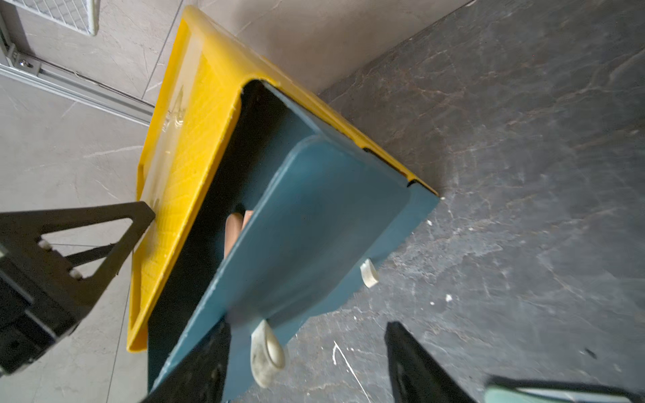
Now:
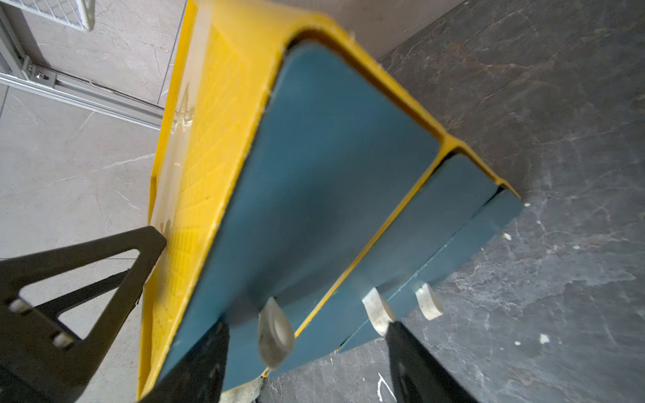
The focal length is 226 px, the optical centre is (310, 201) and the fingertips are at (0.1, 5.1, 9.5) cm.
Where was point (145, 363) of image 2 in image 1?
[136, 305]
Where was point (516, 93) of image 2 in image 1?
[440, 113]
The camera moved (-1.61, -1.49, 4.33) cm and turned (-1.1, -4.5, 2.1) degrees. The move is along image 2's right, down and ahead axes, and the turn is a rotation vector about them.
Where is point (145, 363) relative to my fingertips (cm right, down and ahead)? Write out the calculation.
In image 1: (136, 305)
Lens distortion: small
With the camera's turn undone = (136, 305) rotated by (1.1, 4.5, -2.1) degrees = (168, 300)
Parallax in y = 300 - 363 = -63 px
Pixels from centre = 300 - 201 = 99 px
Depth = (focal length * move down - pixels from centre * move ahead) / parallax = (226 * (-1.49) - 99 * 4.33) / (-63) = (-336.74 - 428.67) / (-63) = -765.41 / (-63) = 12.1 cm
Right of the camera ~ -8.8 cm
Down from the camera ~ 8.0 cm
Offset = (right, down, depth) - fingertips = (-8.8, 8.0, 12.1) - (0.1, 5.1, 9.5) = (-8.9, 2.9, 2.6) cm
Would the fingertips close on that exact spot? no
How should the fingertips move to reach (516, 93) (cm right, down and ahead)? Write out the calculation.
In image 1: (440, 113)
Lens distortion: small
With the camera's turn undone = (440, 113) rotated by (1.1, 4.5, -2.1) degrees = (462, 98)
Parallax in x = 462 - 516 = -54 px
Pixels from centre = 462 - 310 = 152 px
Depth = (focal length * move right - pixels from centre * move ahead) / parallax = (226 * (-1.61) - 152 * 4.33) / (-54) = (-363.86 - 658.16) / (-54) = -1022.02 / (-54) = 18.9 cm
Right of the camera ~ 17.3 cm
Down from the camera ~ -8.5 cm
Offset = (right, down, depth) - fingertips = (17.3, -8.5, 18.9) - (0.1, 5.1, 9.5) = (17.2, -13.6, 9.4) cm
Would the fingertips close on that exact spot? no
